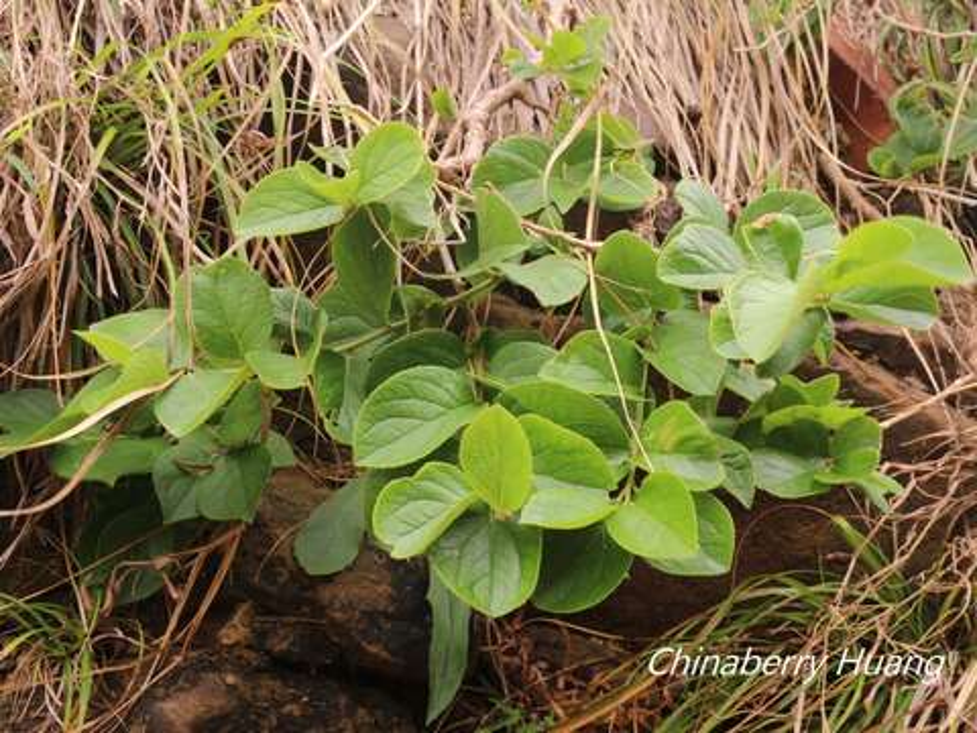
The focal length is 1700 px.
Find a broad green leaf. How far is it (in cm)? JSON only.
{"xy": [446, 648], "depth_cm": 97.1}
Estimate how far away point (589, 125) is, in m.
1.028
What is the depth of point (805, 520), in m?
1.042
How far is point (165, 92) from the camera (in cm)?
103.7
